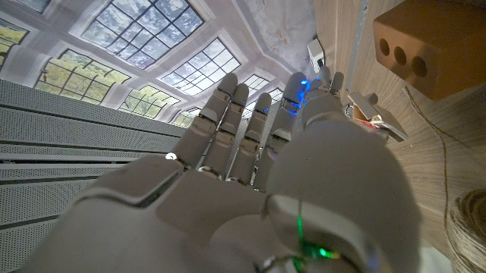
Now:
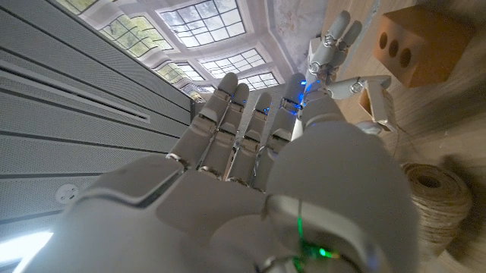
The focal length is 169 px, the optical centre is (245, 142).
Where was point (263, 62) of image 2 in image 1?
[266, 82]
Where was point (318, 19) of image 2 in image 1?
[309, 24]
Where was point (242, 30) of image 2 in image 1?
[237, 64]
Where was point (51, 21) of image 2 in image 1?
[86, 109]
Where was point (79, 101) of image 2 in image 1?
[118, 168]
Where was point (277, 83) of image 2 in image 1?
hidden
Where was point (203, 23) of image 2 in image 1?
[200, 73]
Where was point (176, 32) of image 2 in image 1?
[179, 88]
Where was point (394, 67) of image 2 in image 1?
[409, 77]
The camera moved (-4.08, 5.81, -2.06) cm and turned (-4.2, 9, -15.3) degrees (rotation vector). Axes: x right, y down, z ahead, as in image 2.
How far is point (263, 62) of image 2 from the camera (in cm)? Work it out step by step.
Same point in image 1: (266, 82)
Lens distortion: small, but non-square pixels can throw off triangulation
Depth by eye ≈ 92.7 cm
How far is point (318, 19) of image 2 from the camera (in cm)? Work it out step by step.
Same point in image 1: (309, 24)
Lens distortion: small, but non-square pixels can throw off triangulation
Depth by eye ≈ 70.1 cm
